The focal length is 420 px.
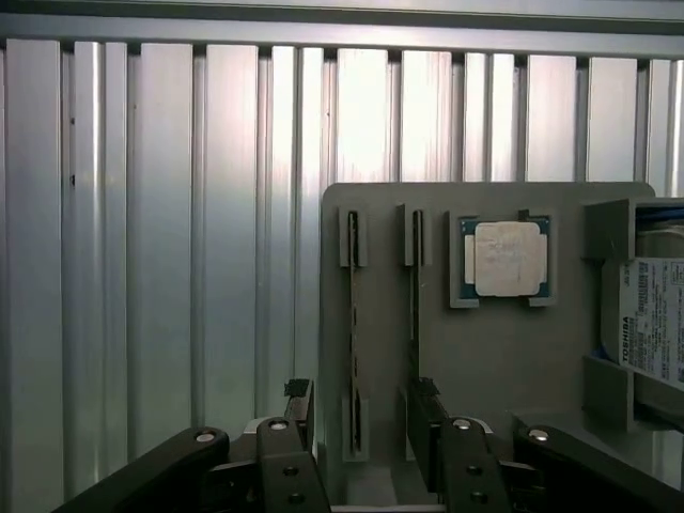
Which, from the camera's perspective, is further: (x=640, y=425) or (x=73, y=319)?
(x=73, y=319)

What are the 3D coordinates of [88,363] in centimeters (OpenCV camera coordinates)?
(-15.5, 6.3, 25.6)

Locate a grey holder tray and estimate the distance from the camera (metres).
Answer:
(481, 353), 0.256 metres

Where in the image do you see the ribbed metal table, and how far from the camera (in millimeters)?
(160, 235), 256 millimeters

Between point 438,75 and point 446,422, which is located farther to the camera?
point 438,75

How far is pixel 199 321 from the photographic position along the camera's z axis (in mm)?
258

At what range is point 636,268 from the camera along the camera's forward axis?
0.22 m

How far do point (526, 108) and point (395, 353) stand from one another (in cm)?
17.4

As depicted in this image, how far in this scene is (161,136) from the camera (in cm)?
25.6

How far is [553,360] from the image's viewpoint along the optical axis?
0.848ft

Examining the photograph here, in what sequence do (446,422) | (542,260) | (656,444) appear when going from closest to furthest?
1. (446,422)
2. (542,260)
3. (656,444)

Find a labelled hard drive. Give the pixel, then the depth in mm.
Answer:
(654,321), 210 mm

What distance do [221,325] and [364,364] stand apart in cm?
9.1

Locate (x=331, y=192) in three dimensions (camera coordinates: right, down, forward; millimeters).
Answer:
(-5, -41, 254)

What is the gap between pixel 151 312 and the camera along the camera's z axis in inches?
10.12

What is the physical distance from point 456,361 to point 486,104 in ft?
0.53

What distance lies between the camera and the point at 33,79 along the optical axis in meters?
0.25

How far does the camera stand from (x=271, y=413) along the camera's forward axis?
0.26 meters

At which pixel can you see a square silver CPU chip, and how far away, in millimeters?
[504,260], 243 millimeters

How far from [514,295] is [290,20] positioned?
0.21m

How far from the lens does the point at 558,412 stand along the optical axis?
25.9 cm
